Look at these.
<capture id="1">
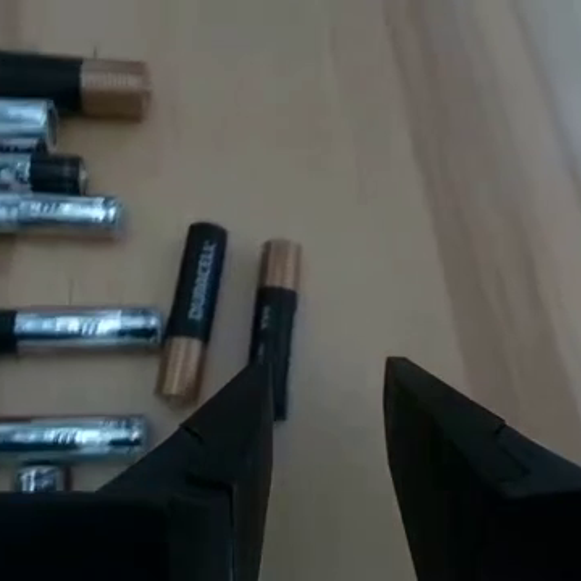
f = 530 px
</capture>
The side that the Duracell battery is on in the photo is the left.
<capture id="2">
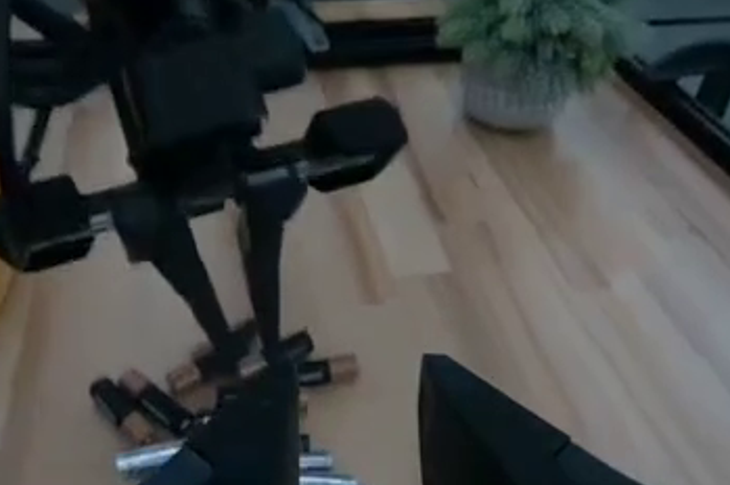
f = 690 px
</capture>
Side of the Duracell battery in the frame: left.
